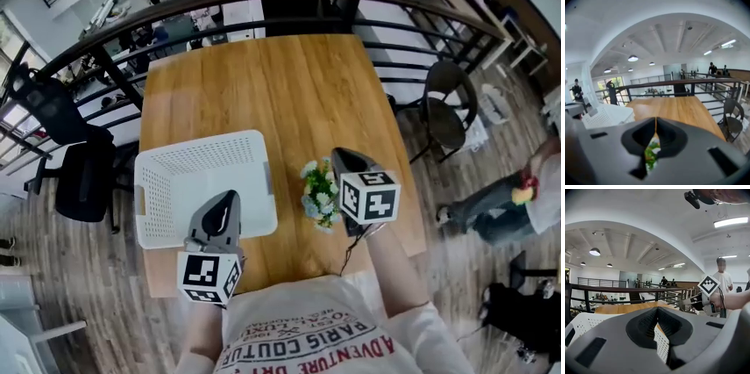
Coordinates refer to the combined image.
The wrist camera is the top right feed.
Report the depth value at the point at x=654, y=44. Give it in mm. 3698
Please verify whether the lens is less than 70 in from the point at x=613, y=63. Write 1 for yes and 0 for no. 0
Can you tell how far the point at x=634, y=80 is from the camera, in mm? 7099
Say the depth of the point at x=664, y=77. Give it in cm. 658.5
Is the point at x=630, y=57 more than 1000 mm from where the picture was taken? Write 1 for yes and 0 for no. 1
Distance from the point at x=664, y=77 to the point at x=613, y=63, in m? 5.997
